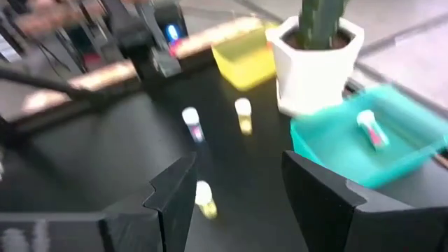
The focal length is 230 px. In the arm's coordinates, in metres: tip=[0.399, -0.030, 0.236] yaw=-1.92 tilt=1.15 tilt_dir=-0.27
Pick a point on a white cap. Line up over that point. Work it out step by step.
White cap: pixel (243, 108)
Spot straight below the gripper: below the picture
Error right in the picture ≈ -0.006 m
Error up in the picture ≈ 0.233 m
Picture right, in the arm's axes = (cos(yaw), sin(yaw)) = (cos(-1.92), sin(-1.92)) = (-0.342, -0.940)
Picture up, in the arm's axes = (-sin(yaw), cos(yaw)) = (0.940, -0.342)
Move = error right · picture right + error up · picture up = -0.006 · (-0.342, -0.940) + 0.233 · (0.940, -0.342) = (0.221, -0.074) m
New position = tip + move = (0.399, -0.030) + (0.221, -0.074) = (0.620, -0.104) m
Distance to move = √(0.221² + (-0.074)²) = 0.233 m
Lined up before the move (within 0.02 m)? 0.233 ≥ 0.02, so no
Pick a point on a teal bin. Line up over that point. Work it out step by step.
Teal bin: pixel (330, 140)
Spot straight below the gripper: below the picture
Error right in the picture ≈ 0.133 m
Error up in the picture ≈ 0.189 m
Picture right, in the arm's axes = (cos(yaw), sin(yaw)) = (cos(-1.92), sin(-1.92)) = (-0.342, -0.940)
Picture up, in the arm's axes = (-sin(yaw), cos(yaw)) = (0.940, -0.342)
Move = error right · picture right + error up · picture up = 0.133 · (-0.342, -0.940) + 0.189 · (0.940, -0.342) = (0.132, -0.190) m
New position = tip + move = (0.399, -0.030) + (0.132, -0.190) = (0.531, -0.220) m
Distance to move = √(0.132² + (-0.190)²) = 0.231 m
Lined up before the move (within 0.02 m)? 0.231 ≥ 0.02, so no
